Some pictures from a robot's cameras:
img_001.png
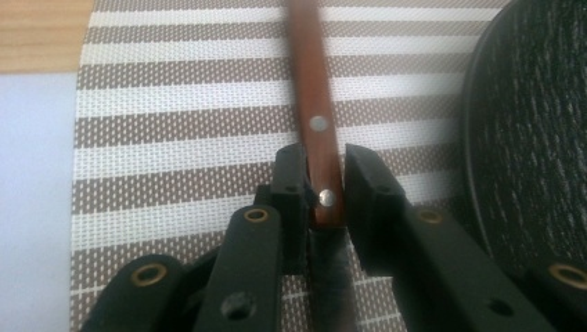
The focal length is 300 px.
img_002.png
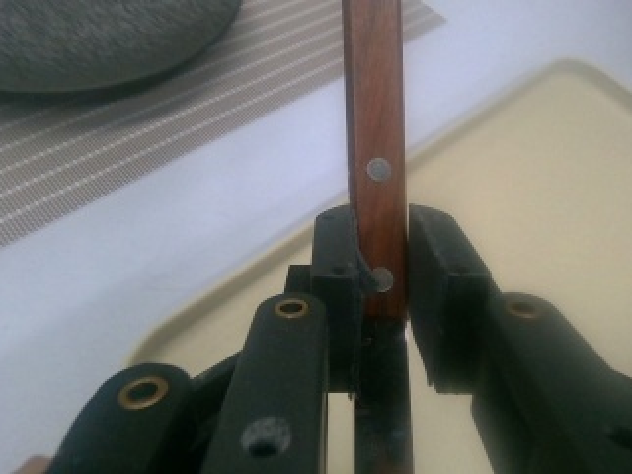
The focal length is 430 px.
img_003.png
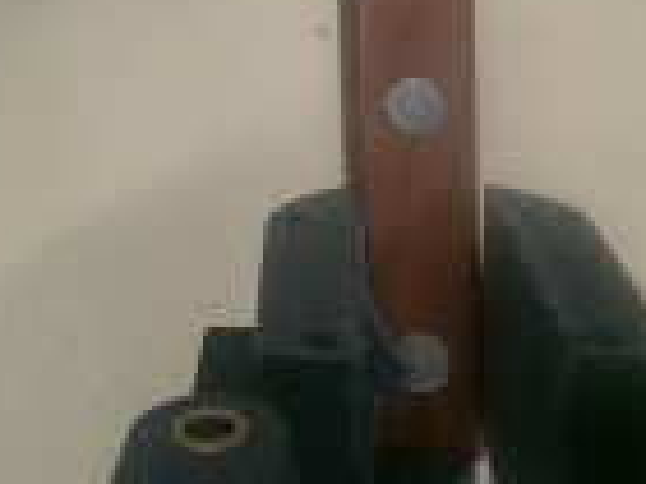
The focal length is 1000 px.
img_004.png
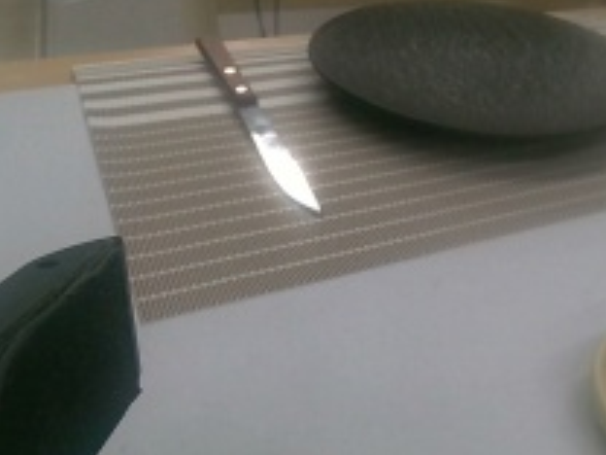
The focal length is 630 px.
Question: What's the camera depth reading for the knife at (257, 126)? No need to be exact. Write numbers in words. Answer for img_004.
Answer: fourteen inches

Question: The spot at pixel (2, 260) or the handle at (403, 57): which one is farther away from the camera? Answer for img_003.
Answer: the spot at pixel (2, 260)

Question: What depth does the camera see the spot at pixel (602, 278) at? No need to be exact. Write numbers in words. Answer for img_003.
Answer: three inches

